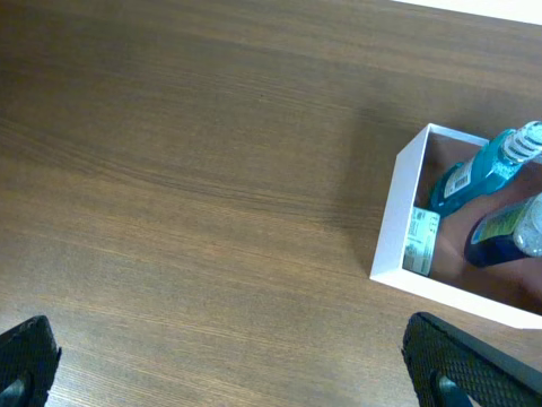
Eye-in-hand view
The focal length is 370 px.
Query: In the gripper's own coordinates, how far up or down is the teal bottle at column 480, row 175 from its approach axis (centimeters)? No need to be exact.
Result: 8 cm down
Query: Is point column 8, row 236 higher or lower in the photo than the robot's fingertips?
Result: higher
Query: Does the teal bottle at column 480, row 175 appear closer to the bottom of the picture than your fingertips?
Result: no
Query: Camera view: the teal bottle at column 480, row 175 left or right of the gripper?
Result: right
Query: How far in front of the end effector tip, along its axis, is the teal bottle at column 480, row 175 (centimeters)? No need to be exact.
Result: approx. 31 cm
